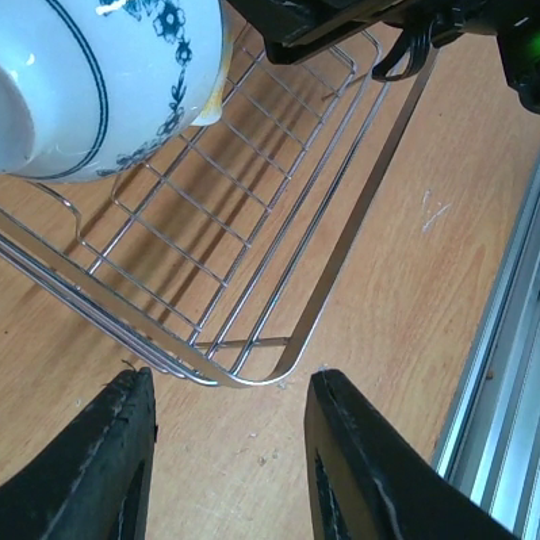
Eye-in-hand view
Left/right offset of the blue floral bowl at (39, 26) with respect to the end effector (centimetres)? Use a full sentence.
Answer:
Centering the tool tip on the blue floral bowl at (39, 26) calls for a sideways translation of 4.5 cm to the left.
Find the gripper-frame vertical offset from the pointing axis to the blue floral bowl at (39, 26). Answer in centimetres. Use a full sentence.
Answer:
The TCP, moving up or down in the end effector's frame to center on the blue floral bowl at (39, 26), needs to go 5.7 cm up.
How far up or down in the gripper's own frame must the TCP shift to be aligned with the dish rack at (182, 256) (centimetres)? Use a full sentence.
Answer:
The gripper's vertical error to the dish rack at (182, 256), expressed in its own frame, is 9.2 cm down.
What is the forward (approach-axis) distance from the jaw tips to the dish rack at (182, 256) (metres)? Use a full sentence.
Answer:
Along the tool axis, the dish rack at (182, 256) sits beyond the tool tip by 0.204 m.
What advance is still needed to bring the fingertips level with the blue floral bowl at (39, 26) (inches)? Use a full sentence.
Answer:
The approach-axis offset between the TCP and the blue floral bowl at (39, 26) is 2.3 in.
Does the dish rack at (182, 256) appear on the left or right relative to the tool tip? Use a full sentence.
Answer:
From the hand's current position, the dish rack at (182, 256) is to the left.
